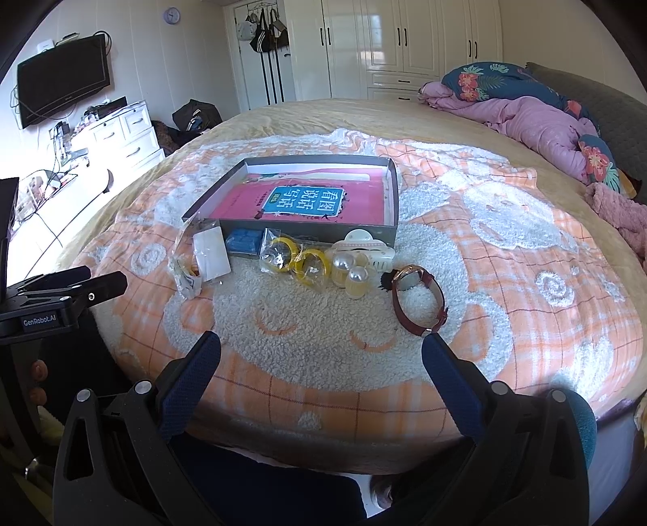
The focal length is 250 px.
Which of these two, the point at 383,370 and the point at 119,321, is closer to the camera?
the point at 383,370

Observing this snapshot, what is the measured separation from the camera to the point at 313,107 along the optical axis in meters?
1.213

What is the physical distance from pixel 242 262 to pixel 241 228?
0.048 m

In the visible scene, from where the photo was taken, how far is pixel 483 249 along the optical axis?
26.8cm

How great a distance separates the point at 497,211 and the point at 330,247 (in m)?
0.322

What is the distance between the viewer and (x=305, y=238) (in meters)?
0.283

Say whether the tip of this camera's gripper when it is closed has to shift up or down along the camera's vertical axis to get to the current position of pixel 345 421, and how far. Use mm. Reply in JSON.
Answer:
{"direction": "down", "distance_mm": 93}

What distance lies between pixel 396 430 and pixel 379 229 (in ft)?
0.685

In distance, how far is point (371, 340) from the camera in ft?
0.678

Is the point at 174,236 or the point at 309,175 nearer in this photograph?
the point at 174,236

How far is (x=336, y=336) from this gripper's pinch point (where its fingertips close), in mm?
88

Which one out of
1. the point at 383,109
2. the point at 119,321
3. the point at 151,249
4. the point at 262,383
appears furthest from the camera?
the point at 383,109

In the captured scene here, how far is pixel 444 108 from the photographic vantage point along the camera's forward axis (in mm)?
1188

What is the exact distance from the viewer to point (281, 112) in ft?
3.801

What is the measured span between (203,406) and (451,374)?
0.230 m

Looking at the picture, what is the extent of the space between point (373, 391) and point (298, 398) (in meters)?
0.063

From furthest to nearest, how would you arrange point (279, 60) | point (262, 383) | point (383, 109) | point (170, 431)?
point (279, 60) → point (383, 109) → point (262, 383) → point (170, 431)

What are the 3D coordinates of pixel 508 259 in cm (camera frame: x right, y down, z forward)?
(24.1, -1.0, 25.3)

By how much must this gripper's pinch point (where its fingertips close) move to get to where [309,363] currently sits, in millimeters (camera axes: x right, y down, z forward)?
(-11, 46, 72)

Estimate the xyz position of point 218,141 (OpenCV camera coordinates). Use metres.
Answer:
(-0.390, -0.472, 0.798)

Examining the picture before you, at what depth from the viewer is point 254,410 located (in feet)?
0.629

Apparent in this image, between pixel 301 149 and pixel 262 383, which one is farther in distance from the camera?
pixel 301 149

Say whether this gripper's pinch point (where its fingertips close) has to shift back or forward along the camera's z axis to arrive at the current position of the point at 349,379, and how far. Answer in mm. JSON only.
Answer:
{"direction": "forward", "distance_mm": 60}

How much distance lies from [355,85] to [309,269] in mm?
2735

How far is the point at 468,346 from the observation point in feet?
0.618

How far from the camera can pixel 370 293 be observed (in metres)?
0.250

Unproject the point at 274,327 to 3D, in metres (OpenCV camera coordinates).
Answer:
(-0.043, 0.057, 0.225)
